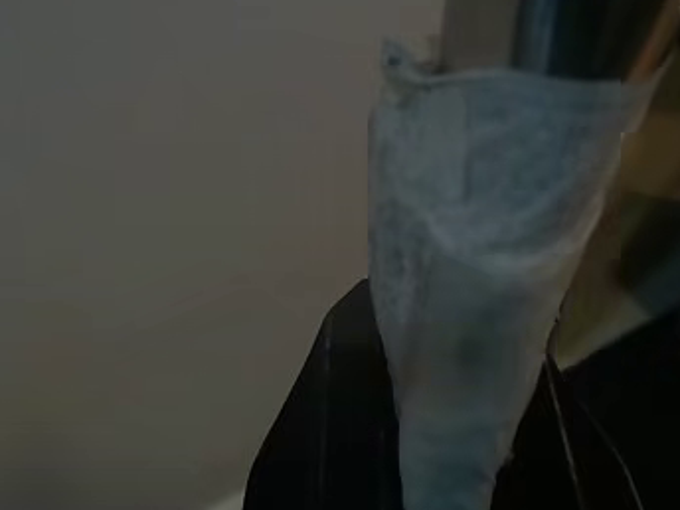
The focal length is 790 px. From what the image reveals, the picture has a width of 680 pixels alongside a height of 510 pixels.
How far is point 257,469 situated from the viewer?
0.230ft

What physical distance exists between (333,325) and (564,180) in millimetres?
31

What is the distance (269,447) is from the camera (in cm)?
7.1

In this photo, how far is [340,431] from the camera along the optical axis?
0.07 m

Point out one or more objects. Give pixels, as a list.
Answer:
- broom handle [566, 50]

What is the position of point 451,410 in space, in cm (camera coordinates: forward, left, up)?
(6.2, -0.9, -1.2)

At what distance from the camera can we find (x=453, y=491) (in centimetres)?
6.4

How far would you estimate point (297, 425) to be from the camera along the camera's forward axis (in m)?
0.07

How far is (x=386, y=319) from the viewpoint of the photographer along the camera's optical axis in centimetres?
6.6

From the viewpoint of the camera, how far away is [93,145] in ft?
1.18

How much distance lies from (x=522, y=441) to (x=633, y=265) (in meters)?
0.88

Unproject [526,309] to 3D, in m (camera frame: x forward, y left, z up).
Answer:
(0.058, -0.014, -0.004)

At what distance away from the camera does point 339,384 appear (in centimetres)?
7.3
